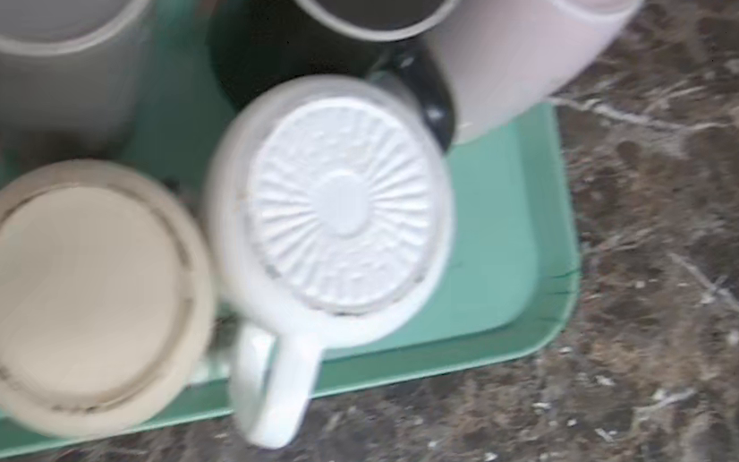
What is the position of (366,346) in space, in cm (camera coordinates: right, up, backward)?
(-0.4, -5.4, -30.6)

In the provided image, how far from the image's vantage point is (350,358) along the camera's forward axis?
304 mm

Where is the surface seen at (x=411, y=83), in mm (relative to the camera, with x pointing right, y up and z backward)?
(13, 51, -241)

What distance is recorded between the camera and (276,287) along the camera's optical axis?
200 mm

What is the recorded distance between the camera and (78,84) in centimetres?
17.4

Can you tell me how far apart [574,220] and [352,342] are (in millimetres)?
203

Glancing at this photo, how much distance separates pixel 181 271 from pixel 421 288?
0.088 meters

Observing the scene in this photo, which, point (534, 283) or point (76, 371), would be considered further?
point (534, 283)

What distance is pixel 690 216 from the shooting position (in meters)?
0.411

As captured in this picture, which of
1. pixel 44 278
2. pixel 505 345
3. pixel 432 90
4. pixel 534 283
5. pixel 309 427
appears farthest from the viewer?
pixel 534 283

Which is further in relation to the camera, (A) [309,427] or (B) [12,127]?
(A) [309,427]

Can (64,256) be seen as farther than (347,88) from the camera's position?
No

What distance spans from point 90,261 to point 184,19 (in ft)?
0.527

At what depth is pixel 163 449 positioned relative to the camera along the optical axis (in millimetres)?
260

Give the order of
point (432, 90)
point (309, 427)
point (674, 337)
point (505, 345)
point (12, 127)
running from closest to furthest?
point (12, 127) → point (432, 90) → point (309, 427) → point (505, 345) → point (674, 337)

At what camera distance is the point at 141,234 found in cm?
17.5

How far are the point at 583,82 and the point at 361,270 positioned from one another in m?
0.233

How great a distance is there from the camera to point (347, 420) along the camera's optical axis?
0.990 feet

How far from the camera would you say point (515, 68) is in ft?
0.885

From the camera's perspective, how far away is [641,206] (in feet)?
1.303

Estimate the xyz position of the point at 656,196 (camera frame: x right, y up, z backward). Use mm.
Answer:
(157, 17, -403)

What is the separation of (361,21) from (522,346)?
0.595 feet

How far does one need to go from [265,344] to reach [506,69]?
0.473ft
